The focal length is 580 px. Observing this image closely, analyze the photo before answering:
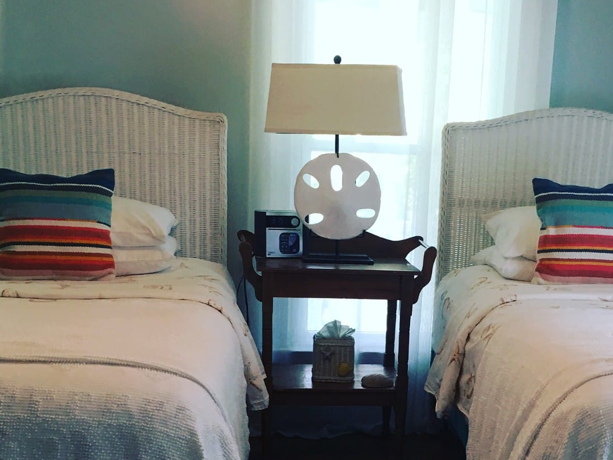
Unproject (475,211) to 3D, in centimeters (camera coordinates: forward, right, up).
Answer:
(225, 67, 7)

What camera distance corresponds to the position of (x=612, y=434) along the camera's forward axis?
40.1 inches

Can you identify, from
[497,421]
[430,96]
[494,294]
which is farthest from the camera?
[430,96]

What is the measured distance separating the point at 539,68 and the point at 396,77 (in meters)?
0.77

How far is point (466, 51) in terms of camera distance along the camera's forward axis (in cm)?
224

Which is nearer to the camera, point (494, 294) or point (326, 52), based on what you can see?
point (494, 294)

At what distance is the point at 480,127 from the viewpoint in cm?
221

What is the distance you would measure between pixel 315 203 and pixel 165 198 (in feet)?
2.04

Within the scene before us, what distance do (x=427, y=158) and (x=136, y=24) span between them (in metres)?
1.22

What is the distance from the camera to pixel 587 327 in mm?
1374

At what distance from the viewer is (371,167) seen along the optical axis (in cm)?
201

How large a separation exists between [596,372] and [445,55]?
143 centimetres

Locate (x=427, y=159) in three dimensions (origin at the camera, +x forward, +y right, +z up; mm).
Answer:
(2218, 470, 272)

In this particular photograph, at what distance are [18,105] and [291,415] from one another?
1.55 meters

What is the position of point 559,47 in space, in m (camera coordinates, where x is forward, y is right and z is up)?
(2.31, 1.04, 0.75)

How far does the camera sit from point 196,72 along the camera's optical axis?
2.27 meters

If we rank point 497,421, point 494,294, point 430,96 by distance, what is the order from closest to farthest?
point 497,421 → point 494,294 → point 430,96

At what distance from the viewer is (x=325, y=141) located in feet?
7.40

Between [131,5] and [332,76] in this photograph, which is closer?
[332,76]

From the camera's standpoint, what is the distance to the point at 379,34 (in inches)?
86.7

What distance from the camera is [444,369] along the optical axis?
1.77 meters

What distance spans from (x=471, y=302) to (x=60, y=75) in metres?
1.72

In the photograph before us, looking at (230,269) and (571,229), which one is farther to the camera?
(230,269)
